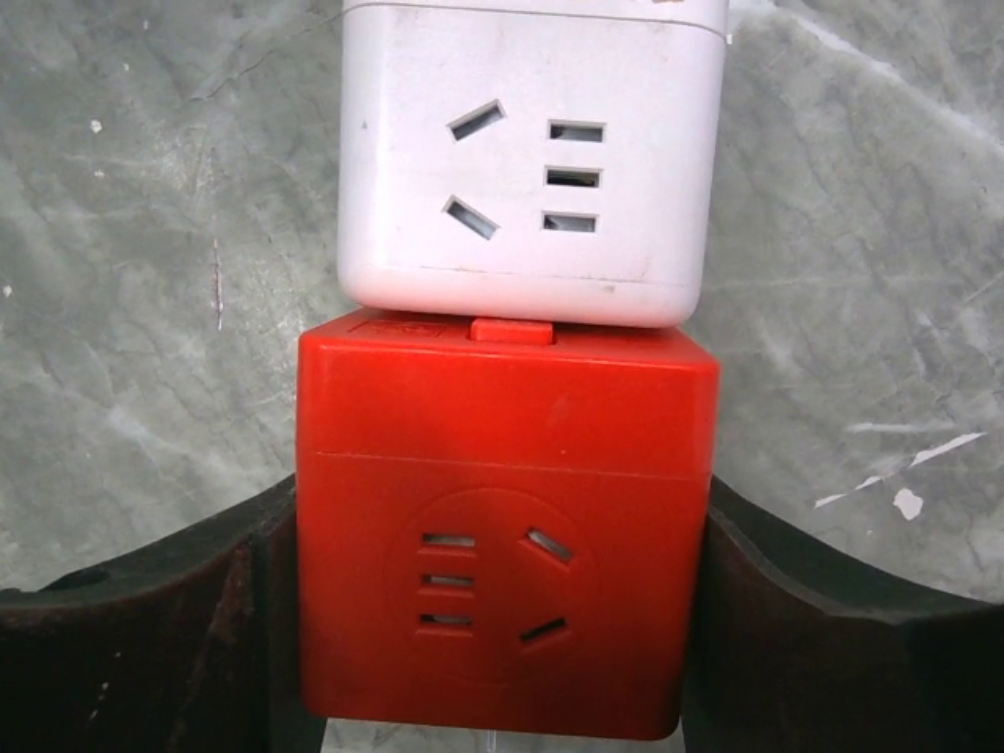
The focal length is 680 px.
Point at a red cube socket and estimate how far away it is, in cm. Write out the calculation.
Location: (505, 438)
Endpoints: (298, 511), (700, 538)
Apparent span = sqrt((700 - 298)**2 + (538 - 511)**2) = 403 px
Real span ~ 5.6 cm
Depth = focal length * real span / apparent span = 680 * 5.6 / 403 = 9.4 cm
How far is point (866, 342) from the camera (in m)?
0.156
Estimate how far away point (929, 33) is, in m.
0.151
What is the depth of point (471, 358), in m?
0.090
